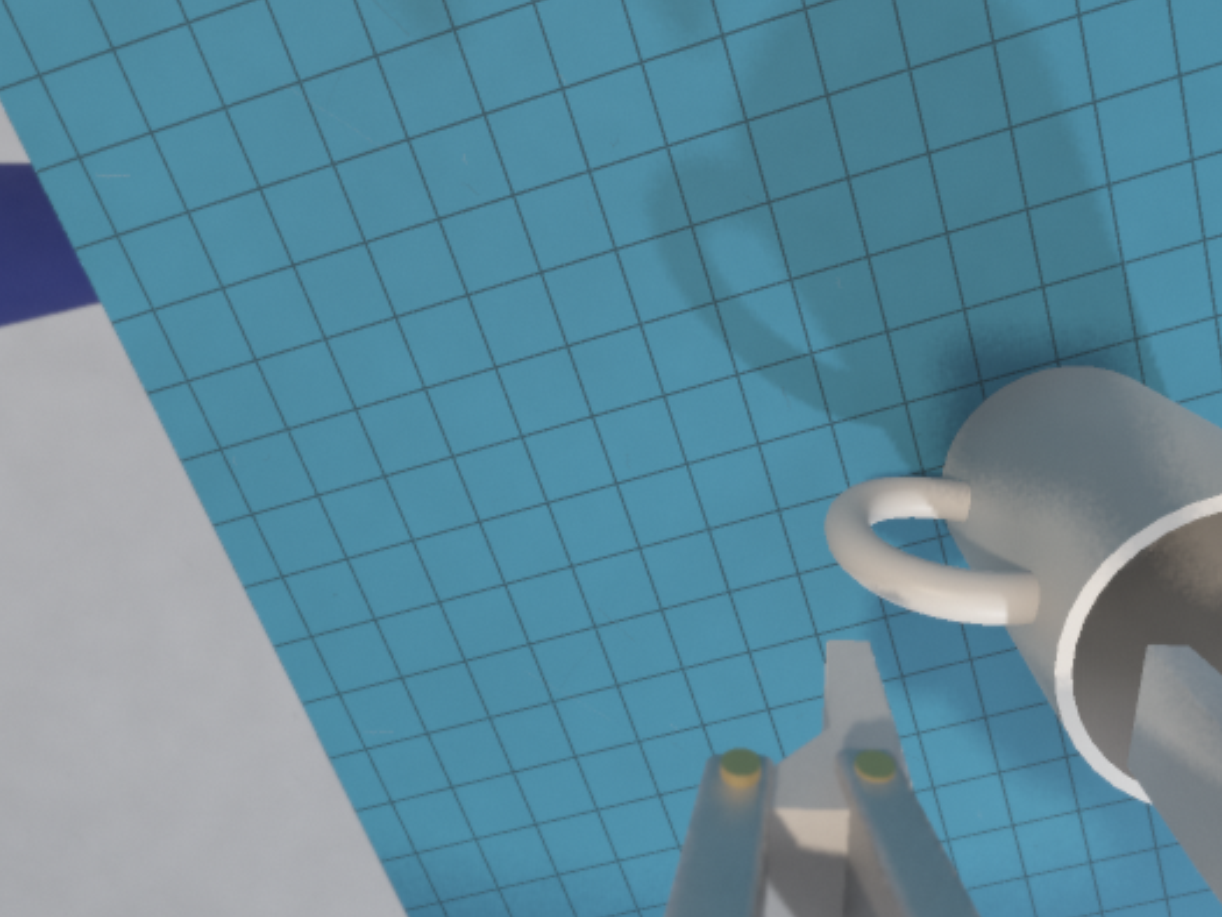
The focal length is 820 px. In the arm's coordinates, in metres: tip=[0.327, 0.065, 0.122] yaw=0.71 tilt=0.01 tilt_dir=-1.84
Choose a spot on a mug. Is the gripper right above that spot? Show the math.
Mug: at (1204, 585)
Going straight down, the gripper lands at: (950, 603)
Gap right in the picture ≈ 0.074 m
Gap up in the picture ≈ -0.019 m (measured parallel to the ground, though from here the point appears above the landing spot)
Picture right, in the arm's axes = (cos(yaw), sin(yaw)) = (cos(0.71), sin(0.71)) = (0.758, 0.652)
Picture up, in the arm's axes = (-sin(yaw), cos(yaw)) = (-0.652, 0.758)
Move = gap right × picture right + gap up × picture up = 0.074 × (0.758, 0.652) + (-0.019) × (-0.652, 0.758) = (0.068, 0.034) m
New position = tip + move = (0.327, 0.065) + (0.068, 0.034) = (0.395, 0.099) m
Length of the move = √(0.068² + 0.034²) = 0.076 m
Lined up (within 0.02 m)? 0.076 ≥ 0.02, so no
